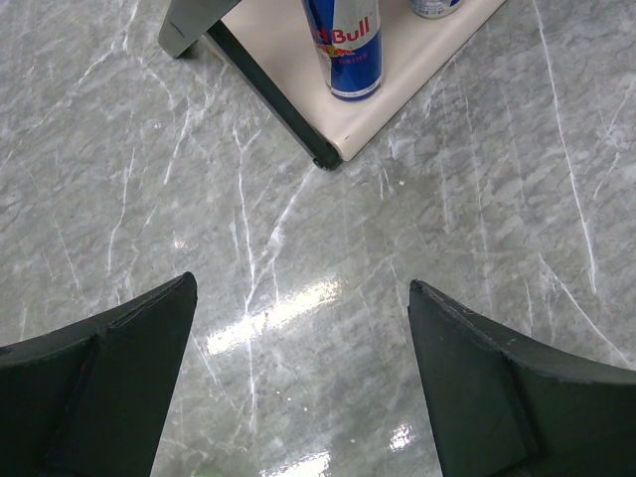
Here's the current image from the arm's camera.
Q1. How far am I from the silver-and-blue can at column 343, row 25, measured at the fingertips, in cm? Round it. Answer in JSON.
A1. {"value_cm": 19}

